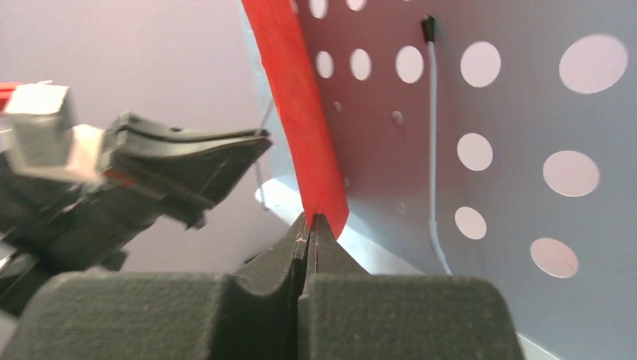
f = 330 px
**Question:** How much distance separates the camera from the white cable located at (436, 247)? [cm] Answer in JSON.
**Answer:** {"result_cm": 21.3}

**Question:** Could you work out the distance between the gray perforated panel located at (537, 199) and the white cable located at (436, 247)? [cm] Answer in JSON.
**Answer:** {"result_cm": 7.9}

